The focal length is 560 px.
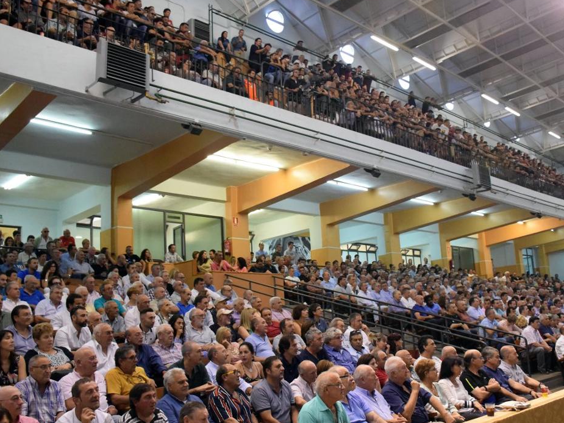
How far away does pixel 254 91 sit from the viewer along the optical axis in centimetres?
1083

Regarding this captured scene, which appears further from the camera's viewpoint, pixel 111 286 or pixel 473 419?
pixel 111 286

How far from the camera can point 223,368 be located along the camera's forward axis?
15.3ft

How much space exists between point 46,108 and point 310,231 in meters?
9.94

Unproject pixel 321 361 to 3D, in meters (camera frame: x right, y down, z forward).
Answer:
(0.36, 1.38, 5.07)

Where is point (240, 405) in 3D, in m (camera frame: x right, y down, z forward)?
(-0.34, 1.61, 4.60)

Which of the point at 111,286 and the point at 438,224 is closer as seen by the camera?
the point at 111,286

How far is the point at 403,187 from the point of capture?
15521mm

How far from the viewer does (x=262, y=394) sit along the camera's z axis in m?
4.71

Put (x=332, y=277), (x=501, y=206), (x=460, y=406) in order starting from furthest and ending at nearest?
(x=501, y=206), (x=332, y=277), (x=460, y=406)

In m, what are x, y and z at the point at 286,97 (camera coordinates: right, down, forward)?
(0.11, -2.32, 11.37)

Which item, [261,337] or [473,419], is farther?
[261,337]

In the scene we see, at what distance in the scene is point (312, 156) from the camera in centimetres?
1255

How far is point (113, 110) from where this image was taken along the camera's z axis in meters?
9.41

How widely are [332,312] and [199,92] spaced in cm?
457

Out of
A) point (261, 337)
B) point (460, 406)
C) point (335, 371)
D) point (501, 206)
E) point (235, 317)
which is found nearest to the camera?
point (335, 371)

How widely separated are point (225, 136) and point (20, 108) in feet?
10.7

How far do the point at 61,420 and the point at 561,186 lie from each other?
21.8 meters

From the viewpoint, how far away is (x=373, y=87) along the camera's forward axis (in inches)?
769

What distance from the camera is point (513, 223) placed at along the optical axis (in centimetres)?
2286

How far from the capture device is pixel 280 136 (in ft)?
34.9

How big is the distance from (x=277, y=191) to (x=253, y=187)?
0.97 meters

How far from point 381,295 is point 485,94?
11599 mm
